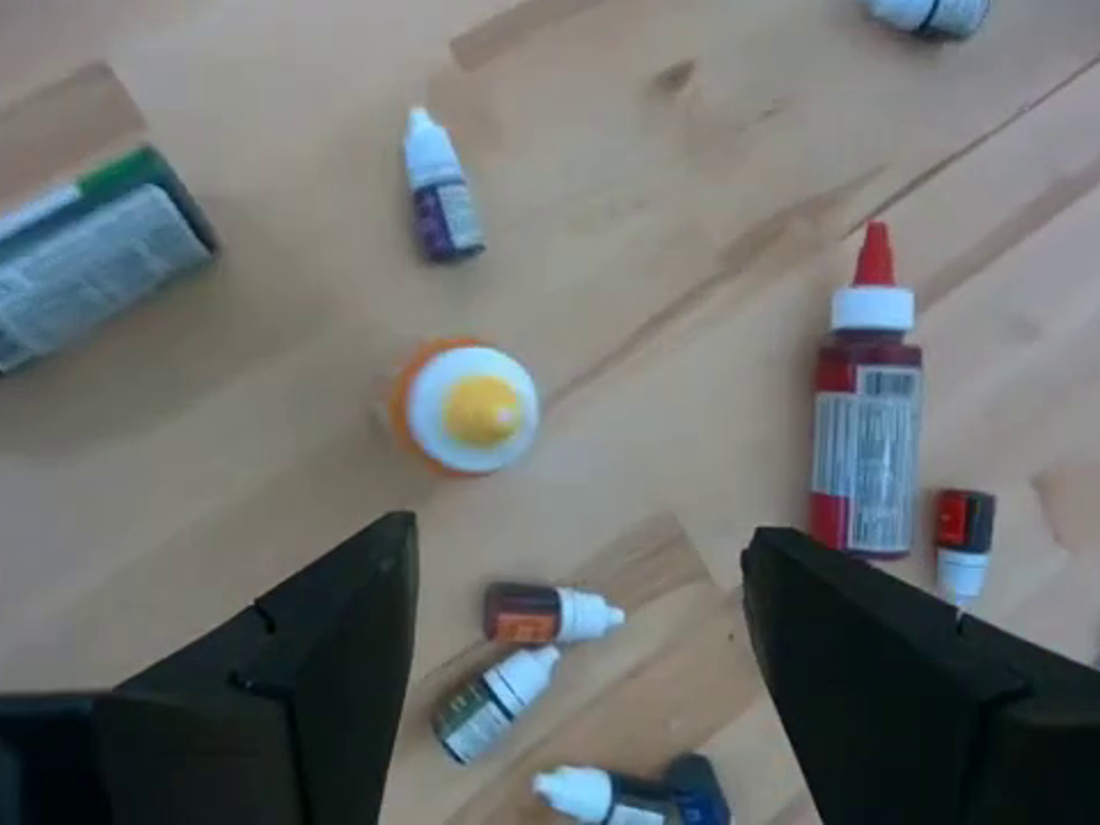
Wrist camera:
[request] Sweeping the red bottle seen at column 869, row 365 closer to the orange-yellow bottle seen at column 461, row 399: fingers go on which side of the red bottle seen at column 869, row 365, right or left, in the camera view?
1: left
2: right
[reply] 2
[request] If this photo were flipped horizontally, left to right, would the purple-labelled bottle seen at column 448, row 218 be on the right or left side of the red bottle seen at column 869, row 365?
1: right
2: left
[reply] 1
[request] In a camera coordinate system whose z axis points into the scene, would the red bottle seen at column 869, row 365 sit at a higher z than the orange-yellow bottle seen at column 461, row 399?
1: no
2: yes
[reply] 2
